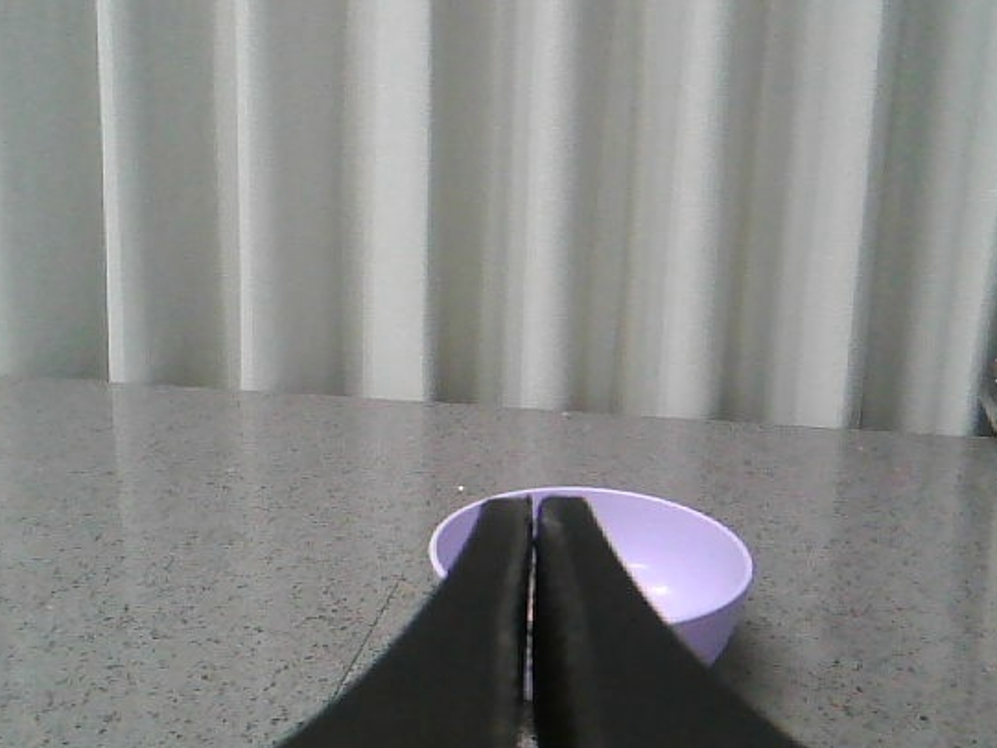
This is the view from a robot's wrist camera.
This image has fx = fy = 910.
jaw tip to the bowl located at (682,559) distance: 314mm
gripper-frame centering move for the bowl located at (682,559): right 69mm; down 175mm
